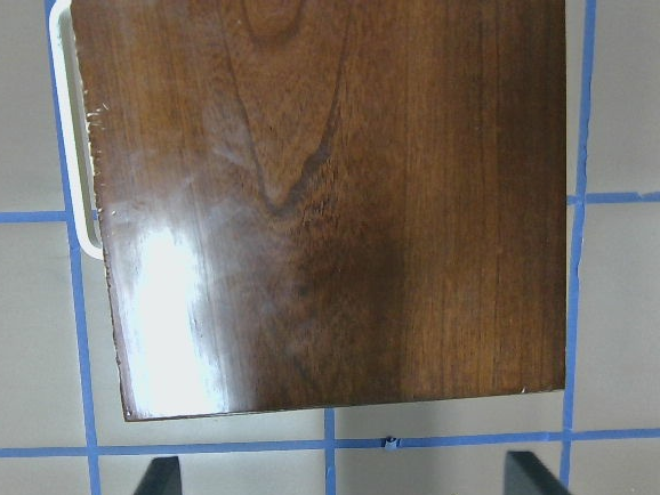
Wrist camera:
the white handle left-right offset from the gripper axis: 0.16 meters to the left
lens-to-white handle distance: 0.34 meters
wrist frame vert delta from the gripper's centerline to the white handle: 0.15 meters up
